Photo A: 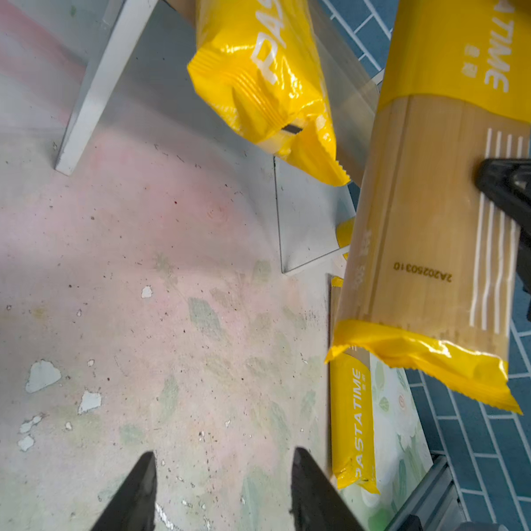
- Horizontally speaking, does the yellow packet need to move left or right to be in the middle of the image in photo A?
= left
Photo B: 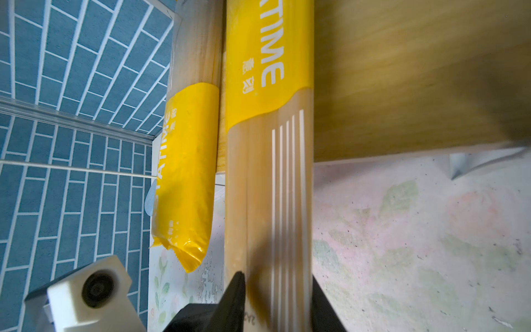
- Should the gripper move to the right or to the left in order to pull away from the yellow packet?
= right
